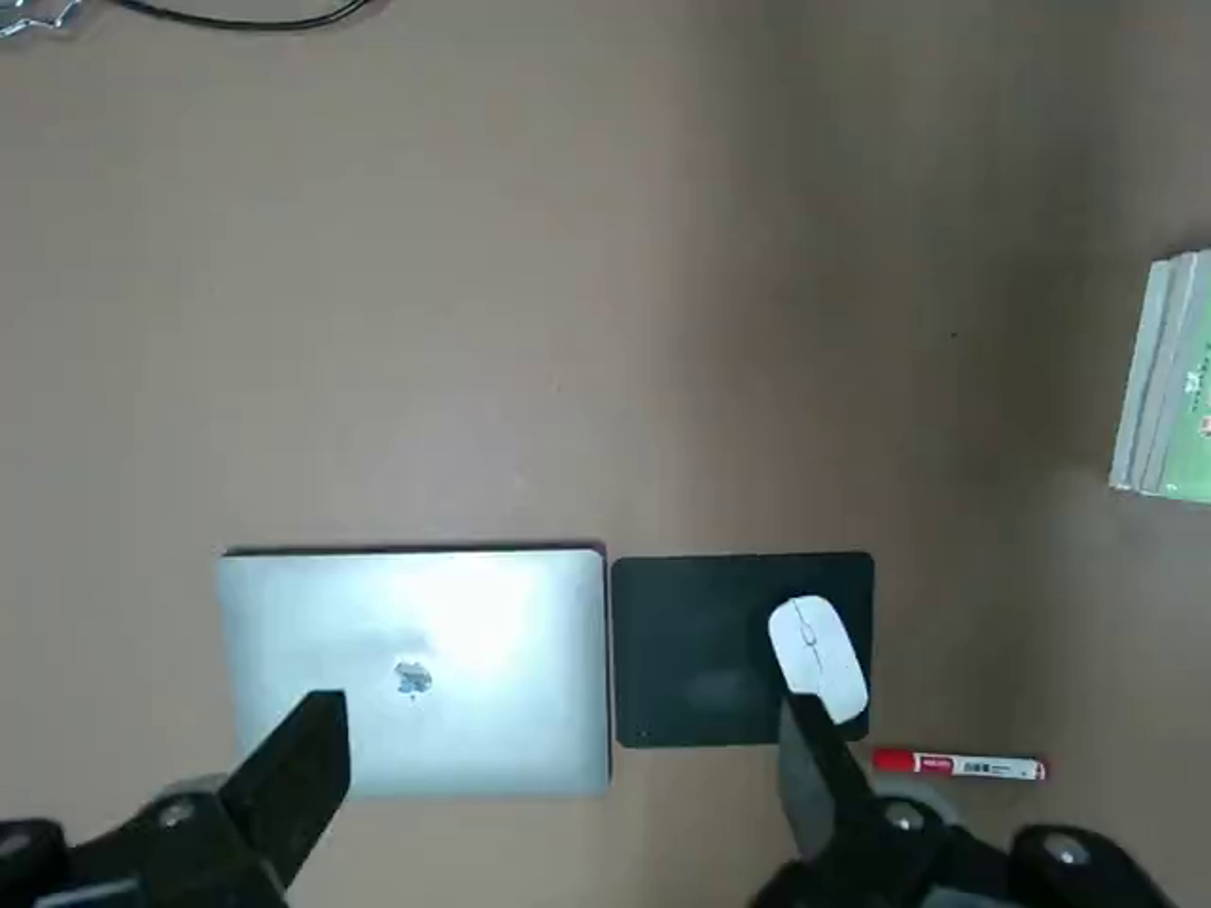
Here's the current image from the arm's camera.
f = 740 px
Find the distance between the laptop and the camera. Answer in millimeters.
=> 586 millimetres.
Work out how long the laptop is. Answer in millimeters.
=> Around 304 millimetres, longest side.
